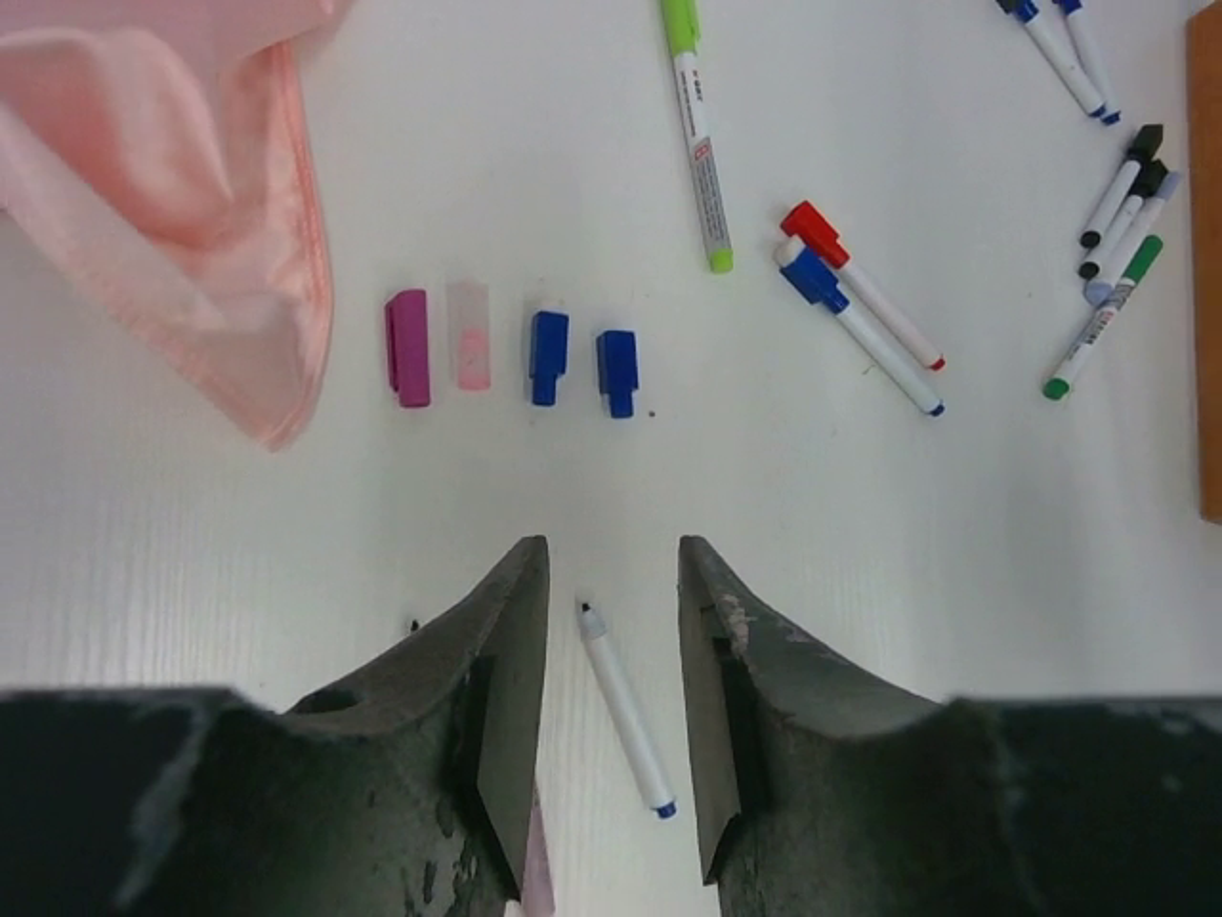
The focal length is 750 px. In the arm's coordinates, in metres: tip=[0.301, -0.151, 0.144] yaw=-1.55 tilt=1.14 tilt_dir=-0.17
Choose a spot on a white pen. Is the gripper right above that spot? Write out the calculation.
White pen: at (617, 692)
Where the gripper would land: (475, 586)
Error right in the picture: about 0.054 m
Error up in the picture: about -0.038 m
Picture right, in the arm's axes = (cos(yaw), sin(yaw)) = (cos(-1.55), sin(-1.55)) = (0.021, -1.000)
Picture up, in the arm's axes = (-sin(yaw), cos(yaw)) = (1.000, 0.021)
Move = error right * picture right + error up * picture up = 0.054 * (0.021, -1.000) + (-0.038) * (1.000, 0.021) = (-0.037, -0.055) m
Target = tip + move = (0.301, -0.151) + (-0.037, -0.055) = (0.264, -0.206) m
Distance to move = sqrt((-0.037)^2 + (-0.055)^2) = 0.066 m
Lined up (within 0.02 m)? 0.066 >= 0.02, so no
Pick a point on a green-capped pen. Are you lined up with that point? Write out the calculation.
Green-capped pen: at (697, 142)
Where the gripper would land: (475, 586)
Error right in the picture: about 0.086 m
Error up in the picture: about 0.192 m
Picture right, in the arm's axes = (cos(yaw), sin(yaw)) = (cos(-1.55), sin(-1.55)) = (0.021, -1.000)
Picture up, in the arm's axes = (-sin(yaw), cos(yaw)) = (1.000, 0.021)
Move = error right * picture right + error up * picture up = 0.086 * (0.021, -1.000) + 0.192 * (1.000, 0.021) = (0.194, -0.082) m
Target = tip + move = (0.301, -0.151) + (0.194, -0.082) = (0.495, -0.233) m
Distance to move = sqrt(0.194^2 + (-0.082)^2) = 0.211 m
Lined up (within 0.02 m)? 0.211 >= 0.02, so no
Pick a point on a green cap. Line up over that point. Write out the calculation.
Green cap: at (690, 33)
Where the gripper would land: (475, 586)
Error right in the picture: about 0.081 m
Error up in the picture: about 0.243 m
Picture right, in the arm's axes = (cos(yaw), sin(yaw)) = (cos(-1.55), sin(-1.55)) = (0.021, -1.000)
Picture up, in the arm's axes = (-sin(yaw), cos(yaw)) = (1.000, 0.021)
Move = error right * picture right + error up * picture up = 0.081 * (0.021, -1.000) + 0.243 * (1.000, 0.021) = (0.245, -0.076) m
Target = tip + move = (0.301, -0.151) + (0.245, -0.076) = (0.546, -0.227) m
Distance to move = sqrt(0.245^2 + (-0.076)^2) = 0.257 m
Lined up before the move (within 0.02 m)? 0.257 >= 0.02, so no
